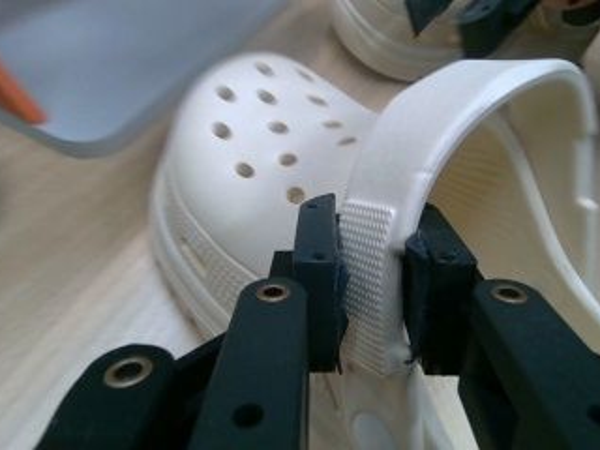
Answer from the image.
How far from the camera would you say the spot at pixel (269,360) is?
The spot at pixel (269,360) has a depth from the camera of 5.8 cm.
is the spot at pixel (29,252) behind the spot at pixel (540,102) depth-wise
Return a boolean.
true
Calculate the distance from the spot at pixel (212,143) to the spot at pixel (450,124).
In the real scene, the spot at pixel (212,143) and the spot at pixel (450,124) are separated by 10.8 cm, point to point.
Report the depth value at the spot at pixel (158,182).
The spot at pixel (158,182) is at a depth of 19.5 cm.
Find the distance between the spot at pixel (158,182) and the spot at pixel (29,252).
The spot at pixel (158,182) and the spot at pixel (29,252) sit about 6.1 cm from each other.
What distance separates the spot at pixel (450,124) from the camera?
From where the picture was taken, the spot at pixel (450,124) is about 8.4 cm away.
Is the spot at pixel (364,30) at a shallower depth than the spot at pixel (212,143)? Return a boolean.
false
